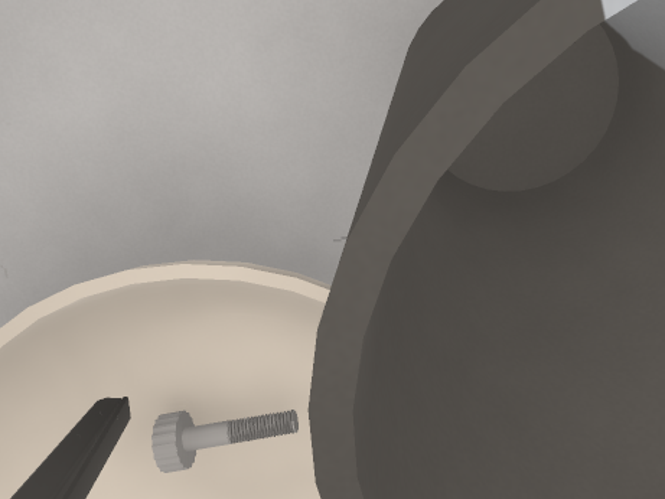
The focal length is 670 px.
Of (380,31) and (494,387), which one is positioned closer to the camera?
(494,387)

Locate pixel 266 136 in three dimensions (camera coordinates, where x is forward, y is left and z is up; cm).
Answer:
(15.3, 1.5, 2.6)

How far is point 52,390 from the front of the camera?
16.8 centimetres

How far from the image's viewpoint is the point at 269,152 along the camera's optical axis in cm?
15.4

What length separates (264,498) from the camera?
19.3 cm

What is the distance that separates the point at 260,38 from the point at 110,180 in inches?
1.94

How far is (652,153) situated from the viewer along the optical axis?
0.125 metres

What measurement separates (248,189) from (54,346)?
0.183 ft

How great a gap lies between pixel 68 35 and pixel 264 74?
0.042 metres

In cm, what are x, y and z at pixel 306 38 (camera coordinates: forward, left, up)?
(14.3, 0.6, 4.6)

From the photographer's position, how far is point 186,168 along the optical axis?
0.515 ft

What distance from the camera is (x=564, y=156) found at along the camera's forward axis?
0.482ft

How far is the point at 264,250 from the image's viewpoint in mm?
165

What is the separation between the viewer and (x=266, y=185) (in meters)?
0.158

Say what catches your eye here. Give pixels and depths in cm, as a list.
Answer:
- bowl (162,371): 17.7 cm
- cup (606,255): 12.1 cm
- bolt (188,436): 17.4 cm

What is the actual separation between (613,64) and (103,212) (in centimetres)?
12.1
